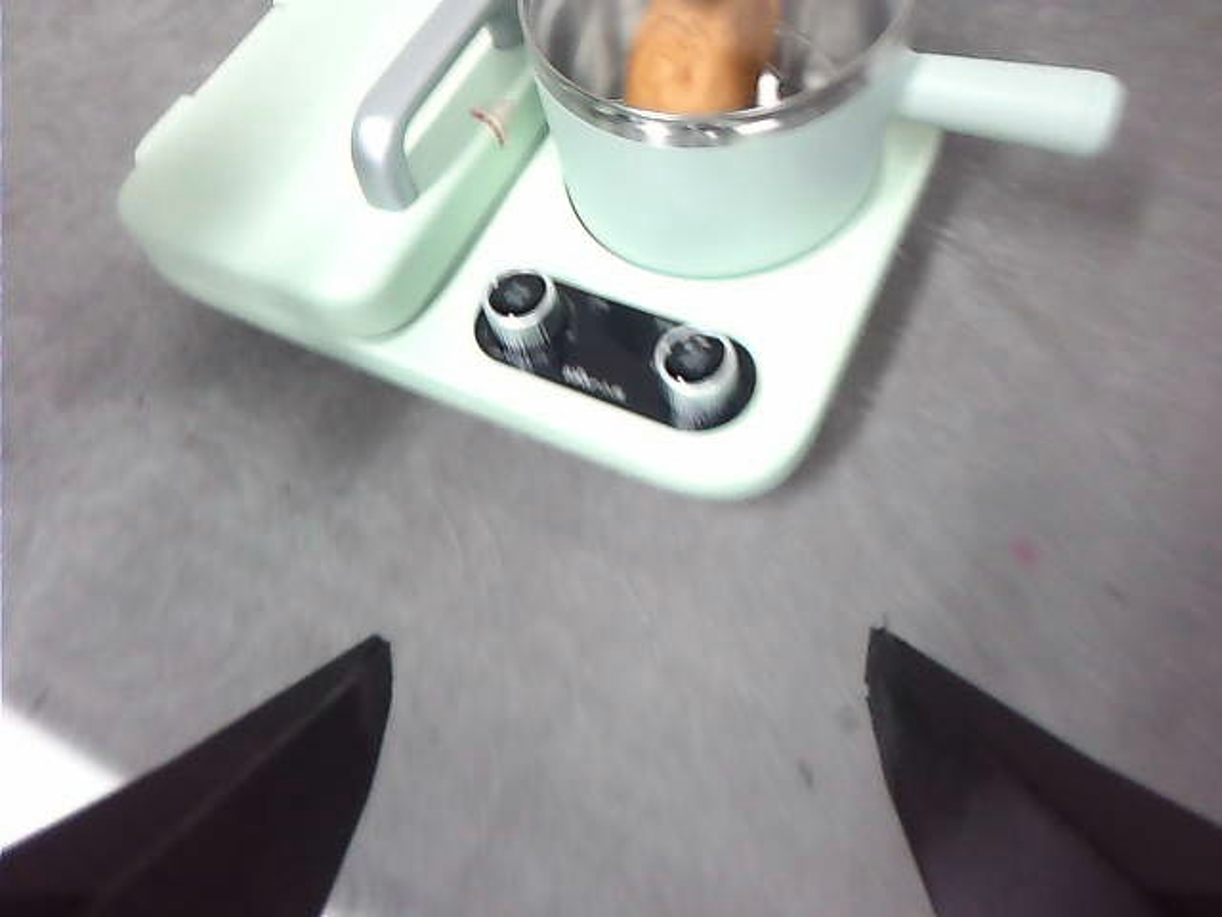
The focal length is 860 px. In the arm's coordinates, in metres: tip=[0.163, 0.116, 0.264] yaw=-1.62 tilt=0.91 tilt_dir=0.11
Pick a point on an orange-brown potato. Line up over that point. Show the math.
Orange-brown potato: pixel (701, 52)
Spot straight below the gripper: (745, 851)
Gap right in the picture ~ 0.009 m, after correcting for the viewing angle (in raw pixels, the point is left of the landing spot)
Gap up in the picture ~ 0.282 m
Picture right, in the arm's axes = (cos(yaw), sin(yaw)) = (cos(-1.62), sin(-1.62)) = (-0.049, -0.999)
Picture up, in the arm's axes = (-sin(yaw), cos(yaw)) = (0.999, -0.049)
Move = gap right * picture right + gap up * picture up = 0.009 * (-0.049, -0.999) + 0.282 * (0.999, -0.049) = (0.281, -0.023) m
Goal = tip + move = (0.163, 0.116) + (0.281, -0.023) = (0.444, 0.093) m
Length of the move = sqrt(0.281**2 + (-0.023)**2) = 0.282 m
Lined up to begin with (within 0.02 m)? 0.282 >= 0.02, so no
